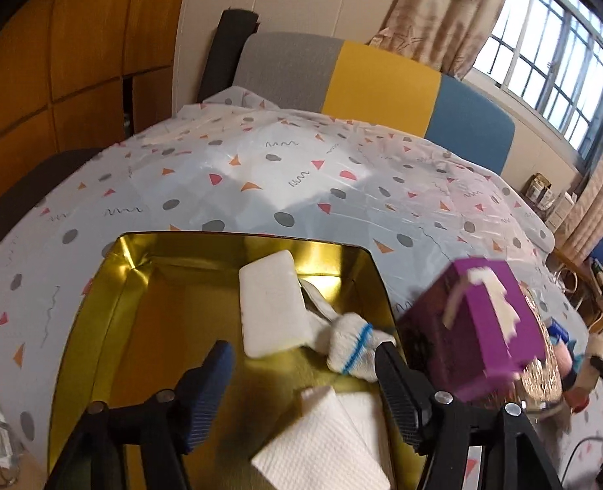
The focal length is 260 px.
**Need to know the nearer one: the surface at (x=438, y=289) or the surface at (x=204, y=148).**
The surface at (x=438, y=289).

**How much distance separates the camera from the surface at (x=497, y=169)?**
About 80.1 centimetres.

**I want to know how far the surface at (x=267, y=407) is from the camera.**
About 18.1 centimetres.

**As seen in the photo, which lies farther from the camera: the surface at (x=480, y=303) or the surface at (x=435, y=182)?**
The surface at (x=435, y=182).

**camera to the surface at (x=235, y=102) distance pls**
About 86.7 centimetres.

